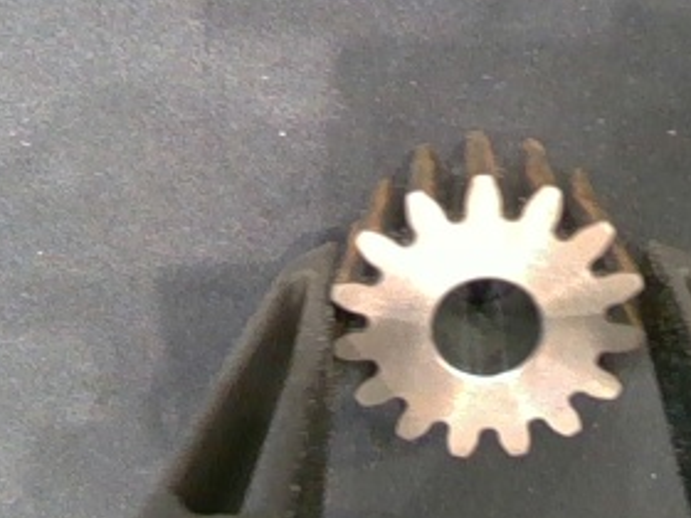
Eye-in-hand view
* **measured depth of the spot at pixel x=319, y=445:** 89 mm.
* **measured depth of the spot at pixel x=80, y=400:** 147 mm.
* **measured depth of the spot at pixel x=512, y=154:** 121 mm.
* **measured depth of the spot at pixel x=82, y=90:** 126 mm.
* **measured depth of the spot at pixel x=198, y=129:** 126 mm.
* **measured depth of the spot at pixel x=581, y=104:** 118 mm.
* **the spot at pixel x=104, y=201 → the spot at pixel x=581, y=104 length:** 76 mm.
